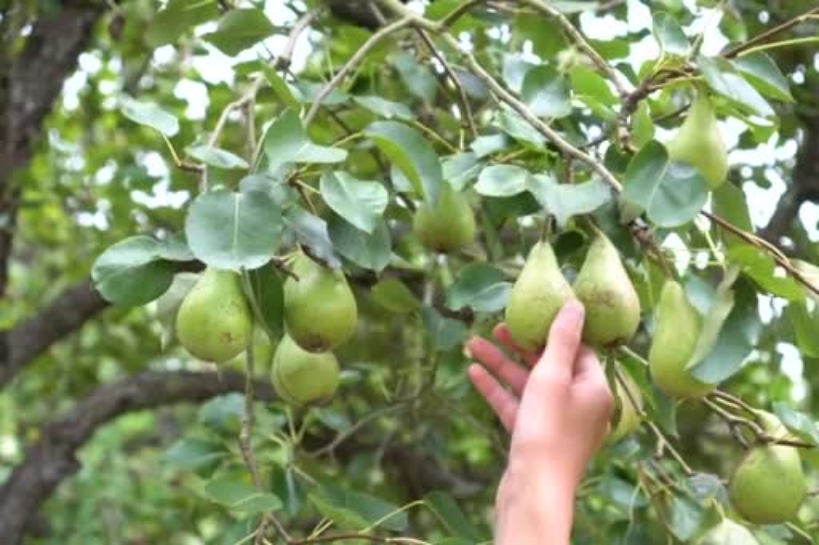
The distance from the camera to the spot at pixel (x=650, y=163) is 148.4 centimeters.
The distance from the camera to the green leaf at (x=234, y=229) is 144.7 centimeters.
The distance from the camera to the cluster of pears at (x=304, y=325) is 155.5 centimeters.
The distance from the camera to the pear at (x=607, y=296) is 151.0 centimeters.
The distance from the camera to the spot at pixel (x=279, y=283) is 152.2 centimeters.
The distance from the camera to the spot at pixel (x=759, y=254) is 145.1 centimeters.
